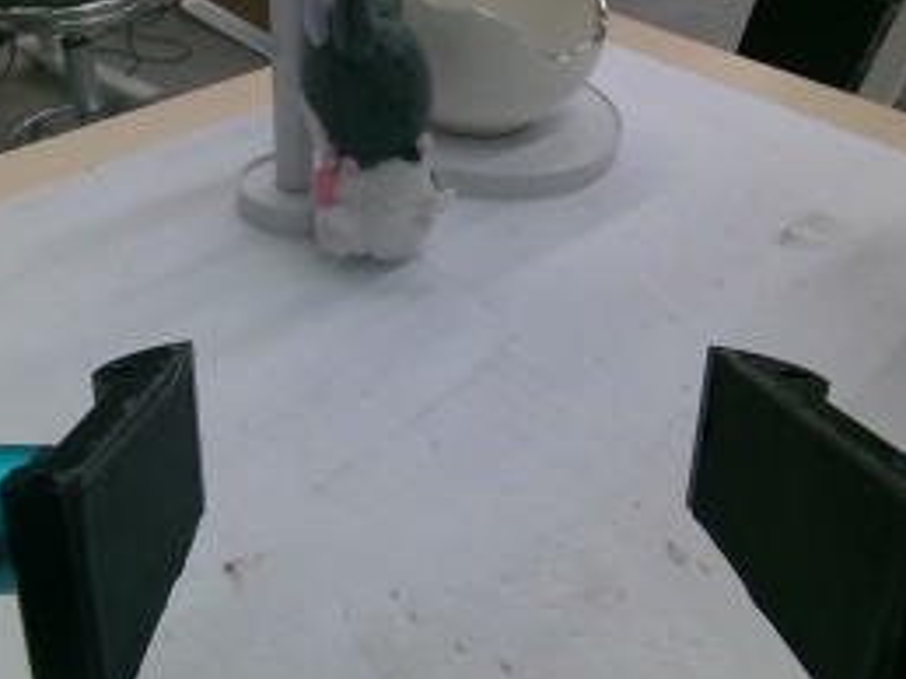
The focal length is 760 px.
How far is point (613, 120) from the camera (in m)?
0.457
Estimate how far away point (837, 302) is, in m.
0.358
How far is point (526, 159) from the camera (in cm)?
41.3
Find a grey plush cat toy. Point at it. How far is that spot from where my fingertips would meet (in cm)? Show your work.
Where the fingertips would meet: at (439, 407), depth ≈ 11.4 cm
Grey plush cat toy: at (365, 71), depth ≈ 30.3 cm
Forward = object depth − fingertip depth = 30.3 − 11.4 = 18.9 cm
Right of the fingertips ≈ -1.3 cm
Down from the fingertips ≈ -12.1 cm
Distance = √(forward² + right² + down²) = √(18.9² + (-1.3)² + (-12.1)²) = 22.5 cm
